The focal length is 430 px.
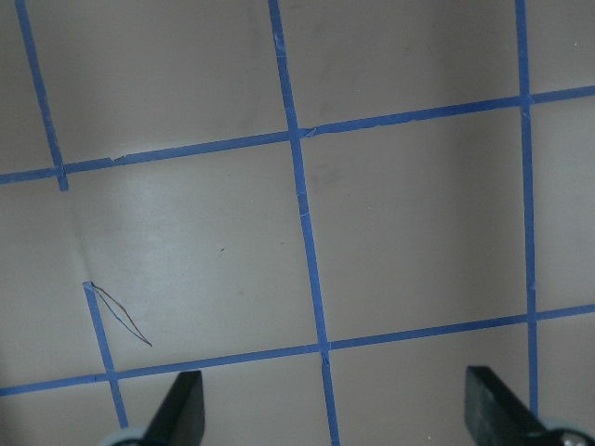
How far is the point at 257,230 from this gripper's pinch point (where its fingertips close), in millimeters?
313

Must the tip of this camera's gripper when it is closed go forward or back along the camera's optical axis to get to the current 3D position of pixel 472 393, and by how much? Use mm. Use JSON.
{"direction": "back", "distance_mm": 21}

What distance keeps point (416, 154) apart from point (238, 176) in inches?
7.34

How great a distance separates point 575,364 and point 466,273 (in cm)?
17.8

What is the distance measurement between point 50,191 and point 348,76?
13.02 inches

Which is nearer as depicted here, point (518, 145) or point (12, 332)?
point (518, 145)

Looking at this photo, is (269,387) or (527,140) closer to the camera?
(527,140)

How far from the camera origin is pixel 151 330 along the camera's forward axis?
48.7 centimetres

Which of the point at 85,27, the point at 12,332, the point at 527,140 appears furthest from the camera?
the point at 12,332

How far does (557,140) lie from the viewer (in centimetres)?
44.9

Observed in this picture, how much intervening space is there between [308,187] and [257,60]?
136mm

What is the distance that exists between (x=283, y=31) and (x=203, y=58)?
3.27 inches

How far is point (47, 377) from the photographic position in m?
0.497

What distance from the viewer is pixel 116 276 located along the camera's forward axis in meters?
0.473

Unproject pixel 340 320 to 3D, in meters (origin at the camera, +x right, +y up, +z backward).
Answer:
(0.046, -0.109, -0.487)

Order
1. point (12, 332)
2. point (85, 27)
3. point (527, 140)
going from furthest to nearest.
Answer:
point (12, 332) > point (527, 140) > point (85, 27)

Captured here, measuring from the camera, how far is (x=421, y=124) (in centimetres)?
44.4

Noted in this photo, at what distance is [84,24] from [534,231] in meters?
0.510

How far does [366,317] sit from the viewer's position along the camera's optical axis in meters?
0.487

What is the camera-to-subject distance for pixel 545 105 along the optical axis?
1.449ft

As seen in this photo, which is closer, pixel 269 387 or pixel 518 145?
pixel 518 145

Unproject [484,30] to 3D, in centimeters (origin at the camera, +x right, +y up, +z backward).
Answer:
(18.3, 19.1, -42.6)

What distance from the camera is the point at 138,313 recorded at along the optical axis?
1.582 ft

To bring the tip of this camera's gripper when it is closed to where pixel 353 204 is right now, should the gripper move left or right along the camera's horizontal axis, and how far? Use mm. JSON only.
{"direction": "right", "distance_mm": 46}

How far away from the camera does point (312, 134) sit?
445mm

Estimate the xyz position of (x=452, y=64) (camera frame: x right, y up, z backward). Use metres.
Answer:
(0.153, 0.159, -0.432)

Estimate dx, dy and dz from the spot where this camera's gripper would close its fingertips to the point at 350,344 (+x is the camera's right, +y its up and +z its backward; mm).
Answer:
(46, -81, -333)
